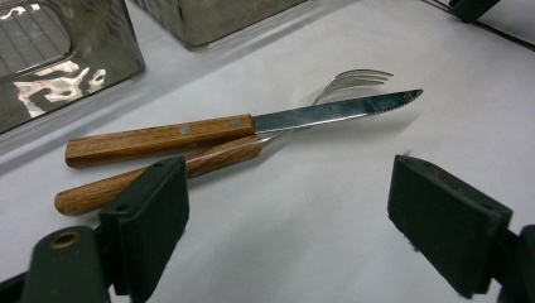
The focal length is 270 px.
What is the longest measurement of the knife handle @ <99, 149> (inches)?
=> 3.8 in.
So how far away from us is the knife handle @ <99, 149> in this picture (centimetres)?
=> 14.0 cm.
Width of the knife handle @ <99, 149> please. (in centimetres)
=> 1.4 cm.
